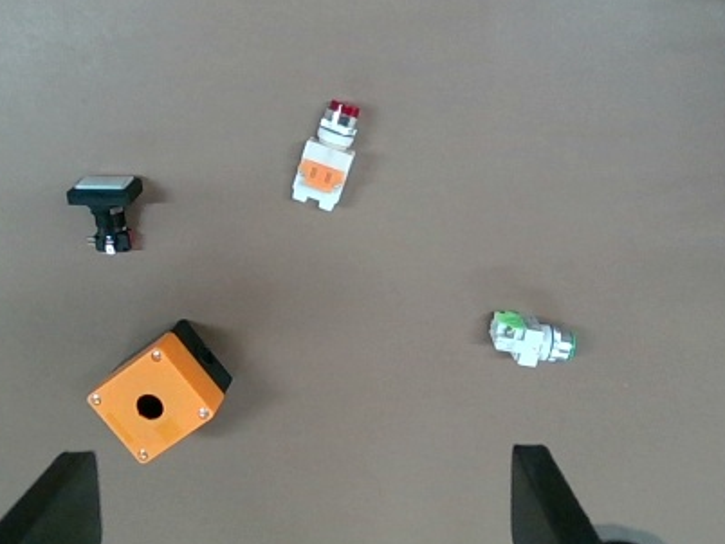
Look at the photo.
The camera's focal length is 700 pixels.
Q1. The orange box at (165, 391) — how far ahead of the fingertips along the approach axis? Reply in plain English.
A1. Projected onto the approach axis, the distance from the fingertips to the orange box at (165, 391) comes to 36 centimeters.

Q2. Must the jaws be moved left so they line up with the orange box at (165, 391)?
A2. yes

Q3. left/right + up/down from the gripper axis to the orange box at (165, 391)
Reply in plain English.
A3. The alignment correction needed for the orange box at (165, 391) in the gripper's frame is 14 centimeters left and 12 centimeters down.

